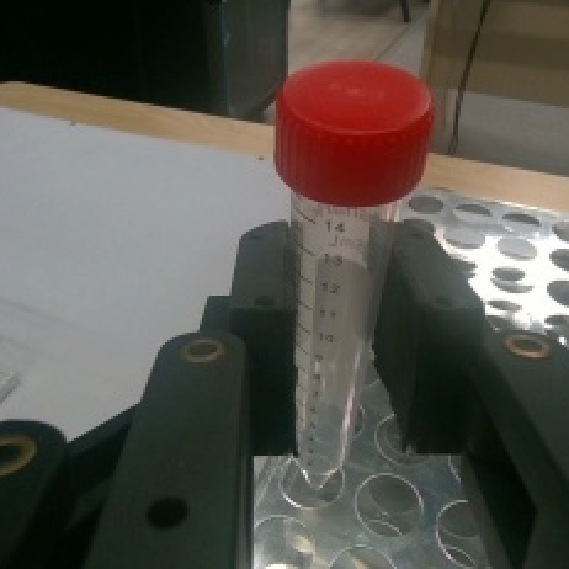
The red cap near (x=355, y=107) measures 0.7 in across.
